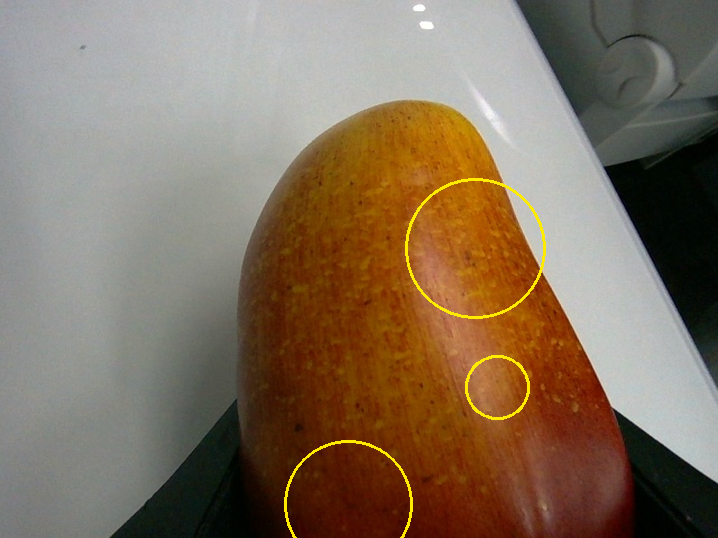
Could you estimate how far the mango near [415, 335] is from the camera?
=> ~59 millimeters
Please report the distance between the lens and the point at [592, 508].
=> ~61 millimeters
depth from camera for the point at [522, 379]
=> ~60 millimeters
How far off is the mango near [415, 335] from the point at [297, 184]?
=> ~32 millimeters
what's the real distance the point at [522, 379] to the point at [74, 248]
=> ~111 millimeters
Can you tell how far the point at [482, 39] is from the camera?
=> ~206 millimeters
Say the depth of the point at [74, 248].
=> ~114 millimeters
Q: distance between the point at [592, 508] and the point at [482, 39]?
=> ~203 millimeters
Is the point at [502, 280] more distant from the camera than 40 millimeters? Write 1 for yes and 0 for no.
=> 1
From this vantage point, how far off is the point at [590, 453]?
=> ~64 millimeters
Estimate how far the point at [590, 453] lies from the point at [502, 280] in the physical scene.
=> ~28 millimeters
